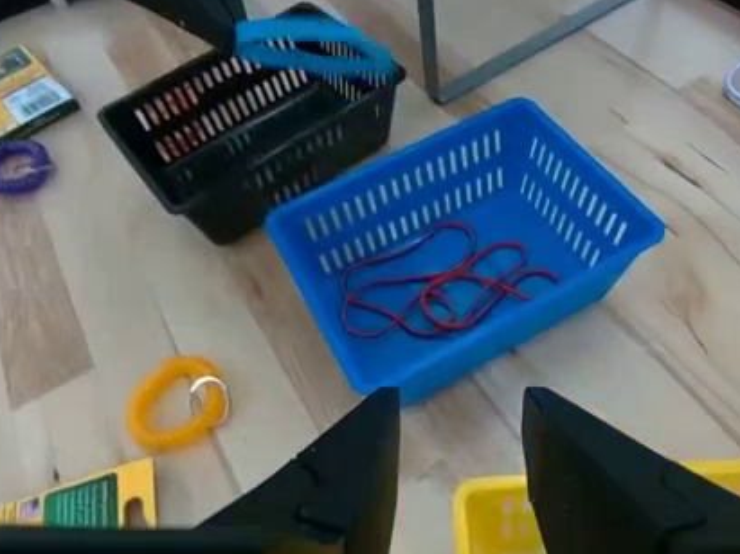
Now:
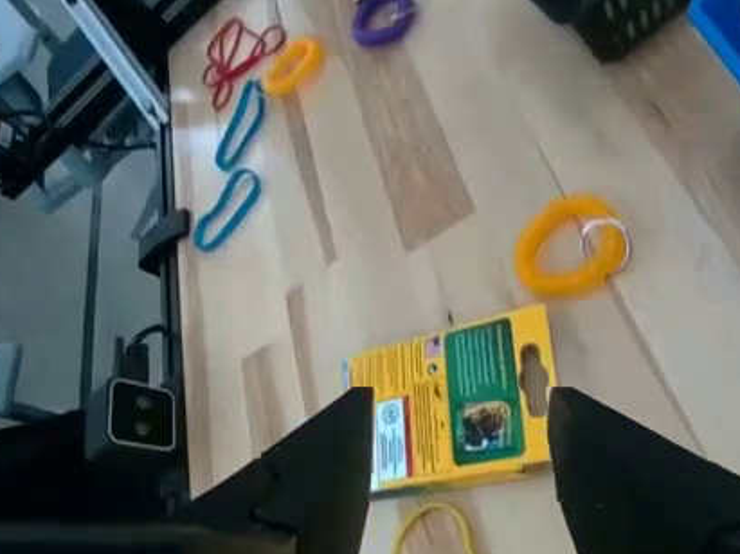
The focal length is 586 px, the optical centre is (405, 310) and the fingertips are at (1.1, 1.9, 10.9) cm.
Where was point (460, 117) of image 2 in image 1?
[87, 276]
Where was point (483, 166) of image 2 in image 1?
[105, 324]
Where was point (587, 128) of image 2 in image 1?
[202, 298]
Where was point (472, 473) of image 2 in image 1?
out of view
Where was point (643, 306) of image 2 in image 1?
[239, 454]
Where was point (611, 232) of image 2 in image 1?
[214, 390]
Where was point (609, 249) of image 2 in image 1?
[212, 405]
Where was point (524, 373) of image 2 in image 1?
[127, 525]
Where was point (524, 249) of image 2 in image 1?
[138, 405]
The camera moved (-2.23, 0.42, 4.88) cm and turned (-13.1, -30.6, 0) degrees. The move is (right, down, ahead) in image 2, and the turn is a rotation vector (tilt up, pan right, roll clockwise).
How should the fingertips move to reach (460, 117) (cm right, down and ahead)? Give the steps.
Match in image 1: (87, 276)
Lens distortion: small, but the parallax is too slight for a reliable depth
Depth by eye ≈ 33.8 cm
Right of the camera = (x - centre x) * depth / focal length = (460 - 405) * 33.8 / 586 = 3.2 cm
Down from the camera = (y - centre y) * depth / focal length = (117 - 310) * 33.8 / 586 = -11.1 cm
From the fingertips = (right, down, depth) - fingertips = (3.2, -11.1, 33.8) - (1.1, 1.9, 10.9) = (2.1, -13.0, 22.9) cm
Would closing now pinch that exact spot? no
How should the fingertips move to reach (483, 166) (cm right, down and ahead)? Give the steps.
Match in image 1: (105, 324)
Lens distortion: too large to triangulate
Depth by eye ≈ 31.6 cm
Right of the camera = (x - centre x) * depth / focal length = (483 - 405) * 31.6 / 586 = 4.2 cm
Down from the camera = (y - centre y) * depth / focal length = (166 - 310) * 31.6 / 586 = -7.8 cm
From the fingertips = (right, down, depth) - fingertips = (4.2, -7.8, 31.6) - (1.1, 1.9, 10.9) = (3.1, -9.7, 20.7) cm
Would closing now pinch that exact spot? no
